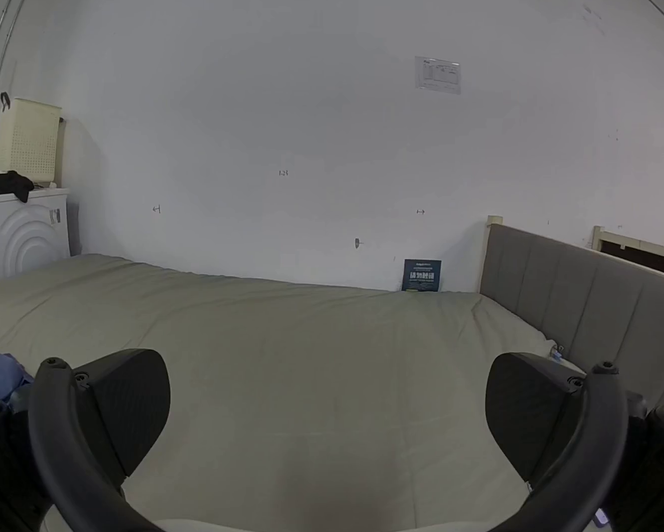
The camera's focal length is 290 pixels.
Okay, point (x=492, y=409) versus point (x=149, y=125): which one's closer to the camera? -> point (x=492, y=409)
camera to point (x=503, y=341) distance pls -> 28.9 inches
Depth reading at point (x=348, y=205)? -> 48.0 inches
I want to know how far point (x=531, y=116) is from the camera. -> 42.1 inches
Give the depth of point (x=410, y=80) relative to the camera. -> 41.6 inches
